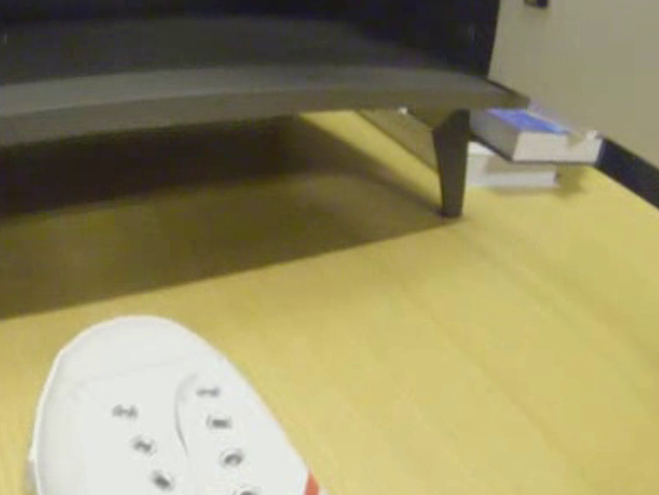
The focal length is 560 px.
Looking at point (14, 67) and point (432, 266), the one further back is point (432, 266).
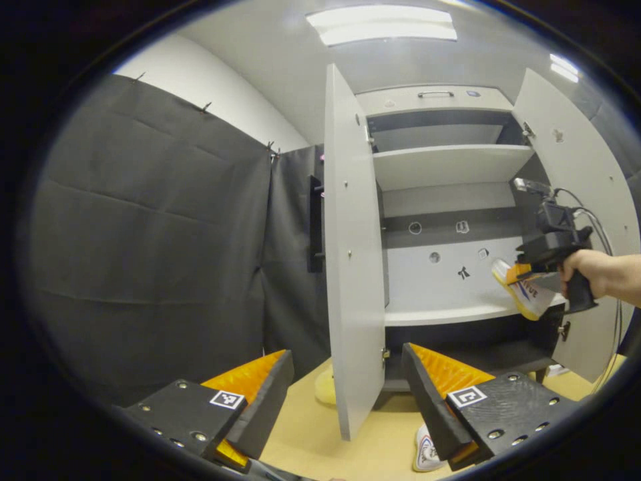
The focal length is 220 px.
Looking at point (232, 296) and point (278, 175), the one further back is point (278, 175).
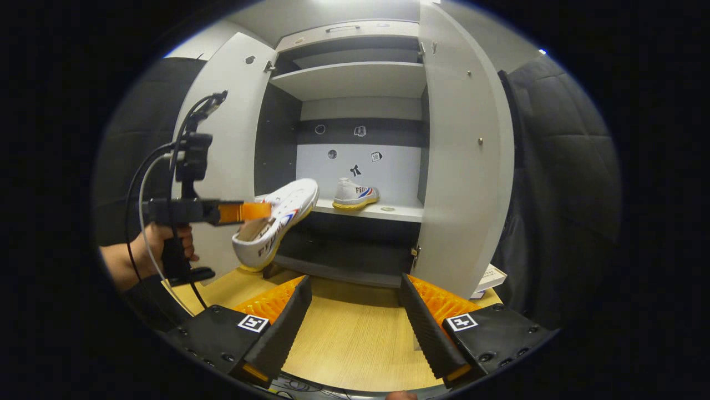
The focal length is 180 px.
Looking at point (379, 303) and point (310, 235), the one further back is point (310, 235).
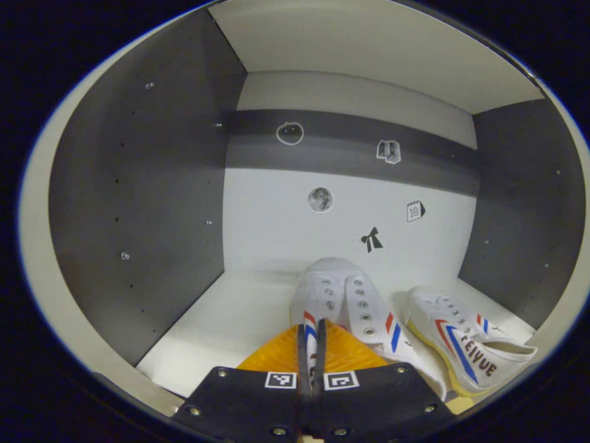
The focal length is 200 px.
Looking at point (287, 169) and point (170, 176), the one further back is point (287, 169).
